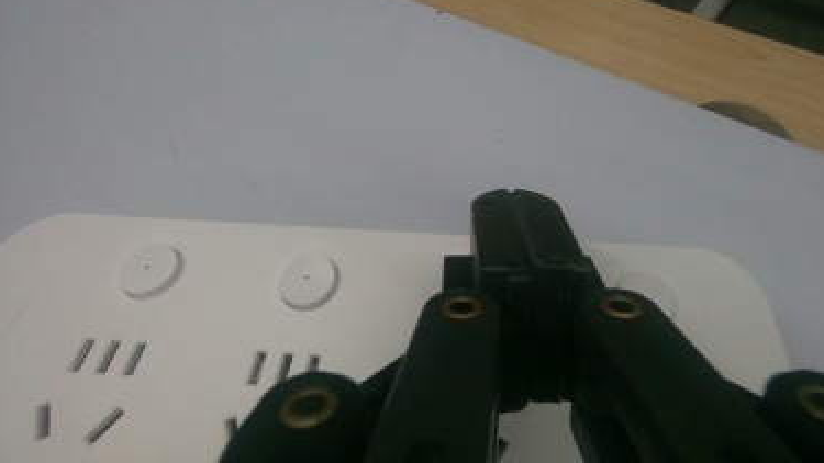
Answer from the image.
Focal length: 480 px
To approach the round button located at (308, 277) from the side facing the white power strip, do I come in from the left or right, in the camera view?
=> left
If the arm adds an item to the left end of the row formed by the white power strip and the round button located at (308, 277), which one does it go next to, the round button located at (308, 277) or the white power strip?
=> the white power strip
